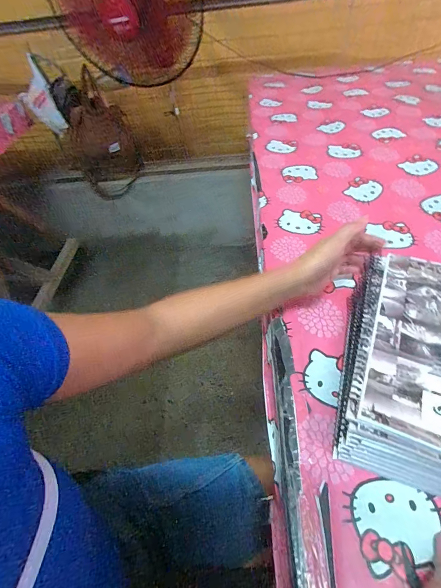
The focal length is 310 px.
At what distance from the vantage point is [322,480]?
1.000 feet

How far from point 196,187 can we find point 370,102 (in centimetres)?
85.7

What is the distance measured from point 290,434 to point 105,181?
62.78 inches

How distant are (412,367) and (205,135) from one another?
1575 millimetres

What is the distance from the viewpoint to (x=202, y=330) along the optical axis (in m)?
0.40

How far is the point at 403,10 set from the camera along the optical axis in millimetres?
1071

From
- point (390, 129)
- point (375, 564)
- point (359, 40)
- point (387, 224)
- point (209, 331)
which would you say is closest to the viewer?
point (375, 564)

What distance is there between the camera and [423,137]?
766 millimetres

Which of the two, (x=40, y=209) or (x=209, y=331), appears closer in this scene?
(x=209, y=331)

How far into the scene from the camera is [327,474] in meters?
0.31

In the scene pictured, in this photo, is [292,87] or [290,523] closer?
[290,523]

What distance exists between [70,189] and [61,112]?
351mm

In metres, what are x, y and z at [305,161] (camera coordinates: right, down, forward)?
(0.201, -0.313, 0.724)

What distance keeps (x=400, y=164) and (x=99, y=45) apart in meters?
1.07

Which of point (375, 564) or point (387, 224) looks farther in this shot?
point (387, 224)

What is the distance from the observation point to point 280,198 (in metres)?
0.63

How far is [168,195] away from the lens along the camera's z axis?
158.2 centimetres

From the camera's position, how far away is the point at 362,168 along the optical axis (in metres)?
0.68

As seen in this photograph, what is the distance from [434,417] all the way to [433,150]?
0.72m

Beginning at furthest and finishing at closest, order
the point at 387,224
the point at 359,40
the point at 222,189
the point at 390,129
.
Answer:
1. the point at 222,189
2. the point at 359,40
3. the point at 390,129
4. the point at 387,224

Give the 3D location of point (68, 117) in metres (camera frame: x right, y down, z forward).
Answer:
(-0.692, -0.803, 1.388)

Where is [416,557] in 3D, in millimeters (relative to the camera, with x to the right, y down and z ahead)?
(170, 229, 265)

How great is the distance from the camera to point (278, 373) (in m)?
0.39
